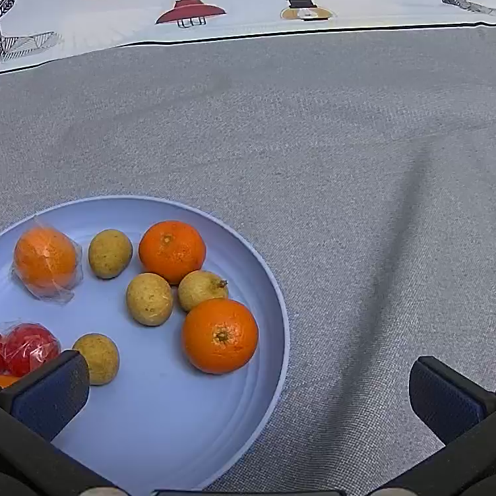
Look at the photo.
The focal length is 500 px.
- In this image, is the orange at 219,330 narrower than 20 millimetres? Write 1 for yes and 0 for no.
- 0
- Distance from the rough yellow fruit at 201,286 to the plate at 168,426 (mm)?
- 76 millimetres
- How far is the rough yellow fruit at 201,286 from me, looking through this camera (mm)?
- 266 millimetres
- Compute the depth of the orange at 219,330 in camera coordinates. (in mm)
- 239 millimetres
